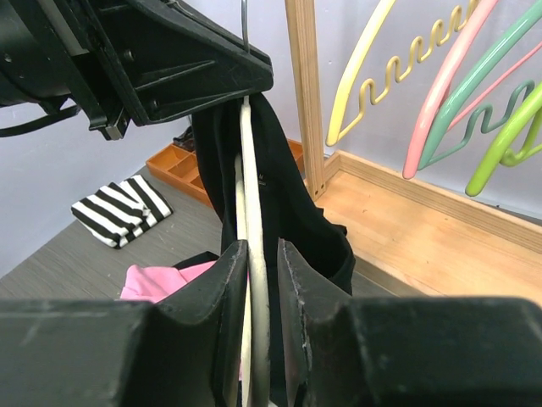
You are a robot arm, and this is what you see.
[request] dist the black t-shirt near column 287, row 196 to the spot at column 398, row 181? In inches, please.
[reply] 20.9
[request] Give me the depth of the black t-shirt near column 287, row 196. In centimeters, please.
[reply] 25.0
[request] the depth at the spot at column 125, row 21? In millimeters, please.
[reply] 166
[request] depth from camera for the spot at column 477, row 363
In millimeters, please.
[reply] 30
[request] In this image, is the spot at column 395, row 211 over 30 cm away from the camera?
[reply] yes
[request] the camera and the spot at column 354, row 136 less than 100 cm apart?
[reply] yes
